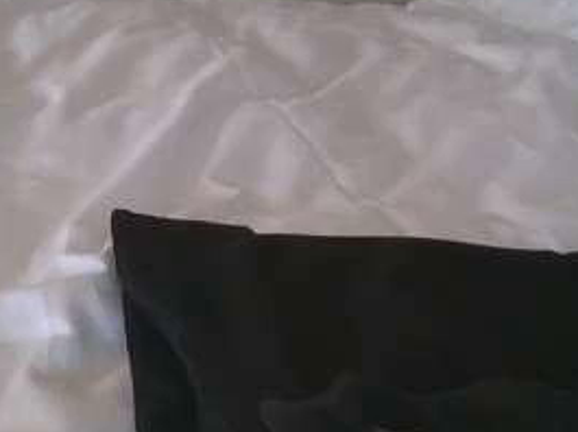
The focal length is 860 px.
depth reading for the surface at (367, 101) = 819 mm
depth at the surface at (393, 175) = 612 mm
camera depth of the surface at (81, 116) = 695 mm
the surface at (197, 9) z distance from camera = 1343 mm
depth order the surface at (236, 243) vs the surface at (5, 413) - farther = the surface at (236, 243)
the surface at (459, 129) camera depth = 734 mm
